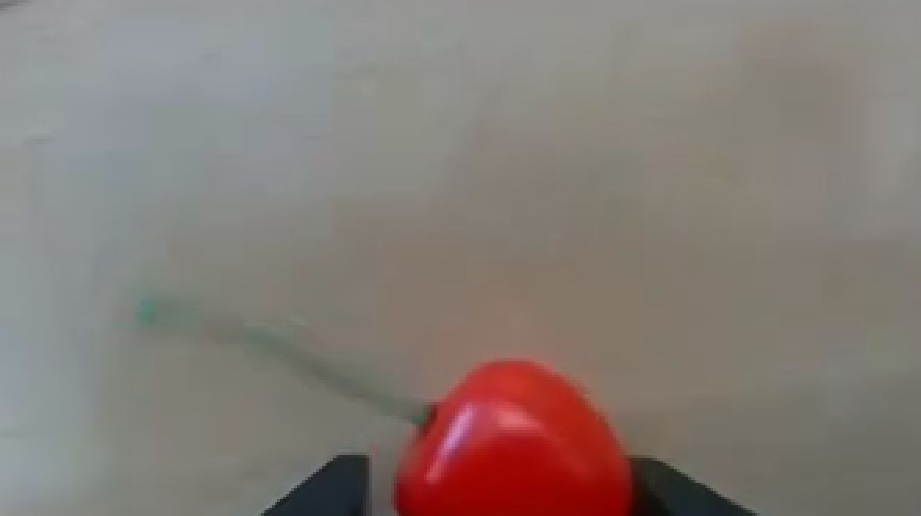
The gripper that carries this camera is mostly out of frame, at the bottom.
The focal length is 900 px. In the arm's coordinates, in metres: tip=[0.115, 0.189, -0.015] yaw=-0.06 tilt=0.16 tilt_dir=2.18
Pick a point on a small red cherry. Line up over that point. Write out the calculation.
Small red cherry: pixel (517, 467)
Spot straight below the gripper: (512, 507)
Gap right in the image ~ 0.000 m
Gap up in the image ~ 0.009 m
Image right, in the arm's axes = (cos(yaw), sin(yaw)) = (cos(-0.06), sin(-0.06)) = (0.998, -0.060)
Image up, in the arm's axes = (-sin(yaw), cos(yaw)) = (0.060, 0.998)
Move = gap right * image right + gap up * image up = 0.000 * (0.998, -0.060) + 0.009 * (0.060, 0.998) = (0.001, 0.009) m
Target = tip + move = (0.115, 0.189) + (0.001, 0.009) = (0.116, 0.198) m
Distance to move = sqrt(0.001**2 + 0.009**2) = 0.009 m
Already lined up (within 0.02 m)? 0.009 < 0.02, so yes
